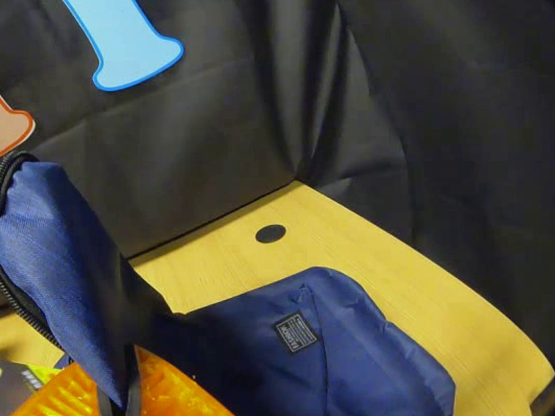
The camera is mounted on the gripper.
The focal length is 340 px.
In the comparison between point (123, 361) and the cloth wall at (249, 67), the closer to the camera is point (123, 361).
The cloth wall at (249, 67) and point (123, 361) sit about 55.8 cm from each other.
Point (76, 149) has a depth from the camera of 43.0 cm.
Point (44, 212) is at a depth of 9.7 cm.
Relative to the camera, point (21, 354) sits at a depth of 39.1 cm.
